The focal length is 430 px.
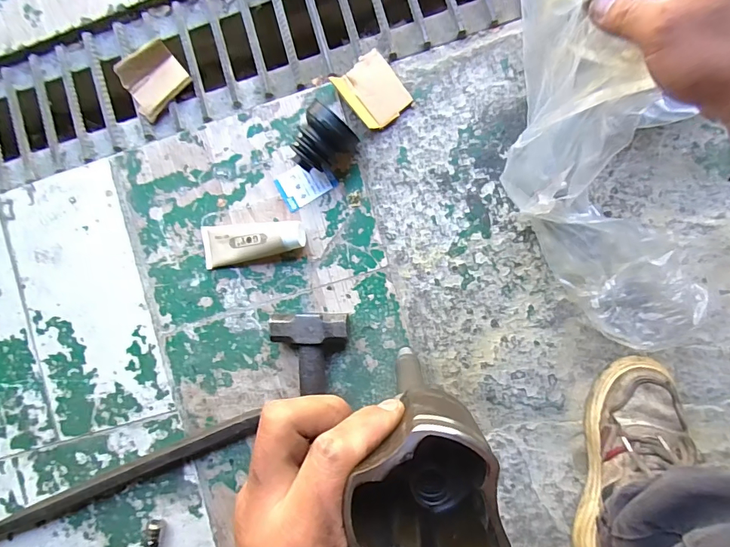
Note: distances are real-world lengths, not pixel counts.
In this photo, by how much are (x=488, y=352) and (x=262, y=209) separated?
0.383 meters

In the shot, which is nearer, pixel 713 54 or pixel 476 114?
pixel 713 54

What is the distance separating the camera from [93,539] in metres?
0.649

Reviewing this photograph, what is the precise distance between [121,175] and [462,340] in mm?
557

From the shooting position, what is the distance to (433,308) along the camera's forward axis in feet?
2.004

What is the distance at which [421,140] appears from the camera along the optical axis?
614mm

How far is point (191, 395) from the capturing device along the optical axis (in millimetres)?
635

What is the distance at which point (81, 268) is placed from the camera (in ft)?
2.125

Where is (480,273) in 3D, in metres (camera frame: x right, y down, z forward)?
(0.161, 0.000, 0.607)

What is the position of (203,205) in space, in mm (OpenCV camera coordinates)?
(-238, -101, 634)

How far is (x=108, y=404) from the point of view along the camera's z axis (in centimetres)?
64.5

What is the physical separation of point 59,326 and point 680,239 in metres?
0.903

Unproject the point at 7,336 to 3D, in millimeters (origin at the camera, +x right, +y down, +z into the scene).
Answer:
(-550, 97, 656)

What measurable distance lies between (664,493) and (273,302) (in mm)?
485

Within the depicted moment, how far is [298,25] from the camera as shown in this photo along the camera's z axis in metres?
0.646

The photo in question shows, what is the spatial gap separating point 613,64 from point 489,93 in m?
0.267

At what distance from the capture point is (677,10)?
259 mm

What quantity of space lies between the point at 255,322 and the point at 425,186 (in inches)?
12.35

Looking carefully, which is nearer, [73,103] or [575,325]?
[575,325]

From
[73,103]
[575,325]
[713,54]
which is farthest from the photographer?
[73,103]

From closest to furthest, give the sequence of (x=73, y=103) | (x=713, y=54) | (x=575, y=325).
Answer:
1. (x=713, y=54)
2. (x=575, y=325)
3. (x=73, y=103)

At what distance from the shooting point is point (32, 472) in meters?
0.657
